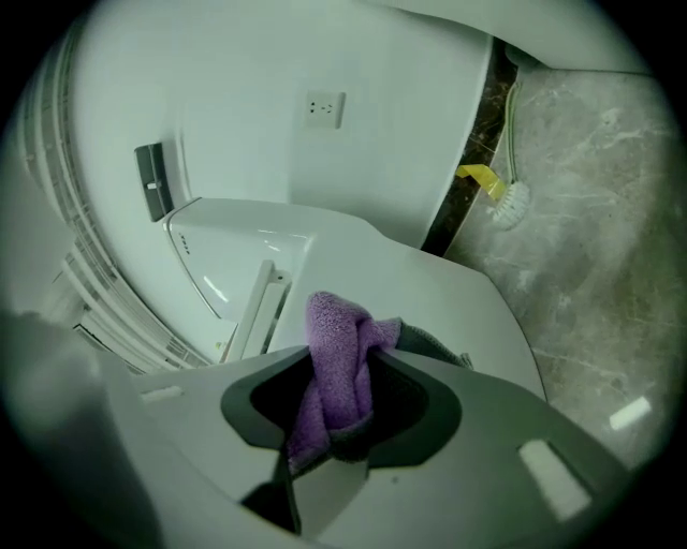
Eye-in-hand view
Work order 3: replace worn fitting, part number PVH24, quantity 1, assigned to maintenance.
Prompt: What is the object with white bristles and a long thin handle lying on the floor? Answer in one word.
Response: Brush

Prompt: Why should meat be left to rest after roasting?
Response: Resting helps the meat keep more of its juices when it is cut.

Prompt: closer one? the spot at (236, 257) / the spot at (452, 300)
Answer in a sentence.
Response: Of the spot at (236, 257) and the spot at (452, 300), the camera is closer to the spot at (452, 300).

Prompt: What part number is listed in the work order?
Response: PVH24

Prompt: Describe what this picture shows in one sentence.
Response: A wide-angle, sideways view of a room with a glossy white fixture against a pale wall, a grey marbled floor, and a gripper in the foreground.

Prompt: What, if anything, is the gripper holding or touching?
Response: The gripper is holding a purple cloth with a dark grey-green part.

